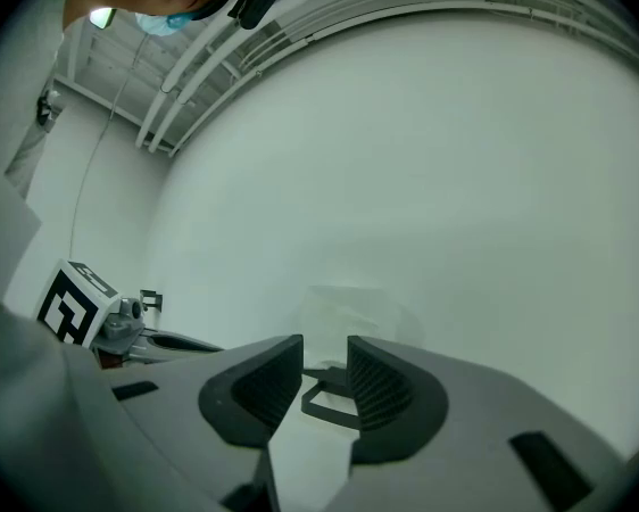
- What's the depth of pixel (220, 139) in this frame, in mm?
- 807 millimeters.
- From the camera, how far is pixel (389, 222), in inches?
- 11.0 inches.
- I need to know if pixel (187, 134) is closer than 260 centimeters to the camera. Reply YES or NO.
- YES.
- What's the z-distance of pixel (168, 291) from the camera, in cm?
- 67.8 centimeters.
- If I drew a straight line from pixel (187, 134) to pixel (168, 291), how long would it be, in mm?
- 1559 millimeters.
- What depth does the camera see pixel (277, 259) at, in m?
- 0.376 meters.
